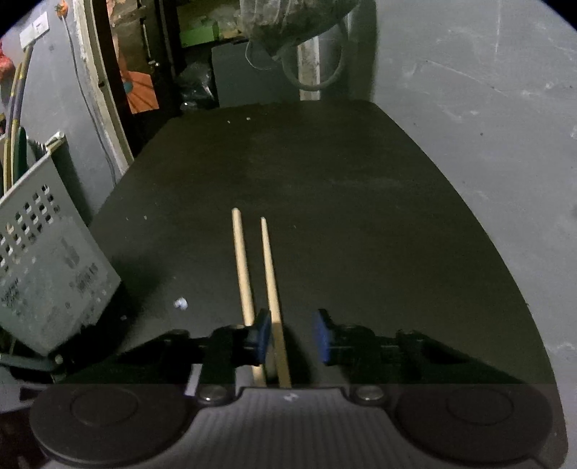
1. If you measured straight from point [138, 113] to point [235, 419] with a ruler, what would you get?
1.930 meters
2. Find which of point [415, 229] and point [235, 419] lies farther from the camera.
point [415, 229]
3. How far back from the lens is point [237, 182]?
0.318 meters
